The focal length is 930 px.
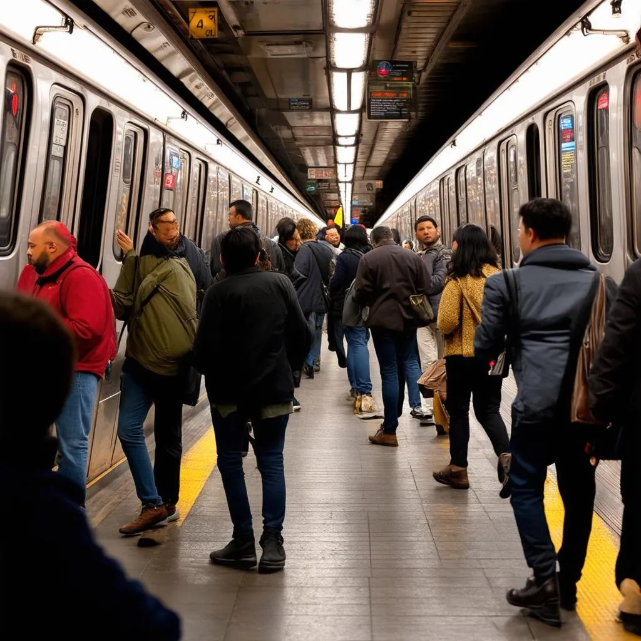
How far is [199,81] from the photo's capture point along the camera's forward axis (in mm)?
10430

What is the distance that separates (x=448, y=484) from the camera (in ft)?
20.2

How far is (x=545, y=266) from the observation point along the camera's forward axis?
395cm

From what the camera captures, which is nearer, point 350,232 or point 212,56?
point 350,232

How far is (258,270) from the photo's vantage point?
4.69 metres

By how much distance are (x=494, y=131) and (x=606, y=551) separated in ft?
18.2

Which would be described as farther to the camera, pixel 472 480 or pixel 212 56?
pixel 212 56

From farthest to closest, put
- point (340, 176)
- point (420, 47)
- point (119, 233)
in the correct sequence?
1. point (340, 176)
2. point (420, 47)
3. point (119, 233)

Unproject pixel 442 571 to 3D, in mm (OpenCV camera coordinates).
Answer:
(598, 1231, 4551)

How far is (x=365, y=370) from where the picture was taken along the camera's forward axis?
894 centimetres

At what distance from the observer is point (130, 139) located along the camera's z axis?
22.2 feet

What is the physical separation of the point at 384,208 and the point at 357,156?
20.0m

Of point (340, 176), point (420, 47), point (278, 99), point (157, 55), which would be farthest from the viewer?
point (340, 176)

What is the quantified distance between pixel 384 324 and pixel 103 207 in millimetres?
2334

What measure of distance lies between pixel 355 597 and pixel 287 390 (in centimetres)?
104

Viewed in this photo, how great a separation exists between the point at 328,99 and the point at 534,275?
603 inches

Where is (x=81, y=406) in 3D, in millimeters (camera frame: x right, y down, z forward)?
(-1197, 431, 4645)

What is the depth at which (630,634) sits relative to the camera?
3.79m

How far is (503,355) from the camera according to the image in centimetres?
456

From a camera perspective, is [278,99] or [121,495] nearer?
[121,495]

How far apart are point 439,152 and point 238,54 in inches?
137

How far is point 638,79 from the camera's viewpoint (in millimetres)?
5316

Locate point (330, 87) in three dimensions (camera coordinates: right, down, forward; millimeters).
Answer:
(154, -3702, 14750)
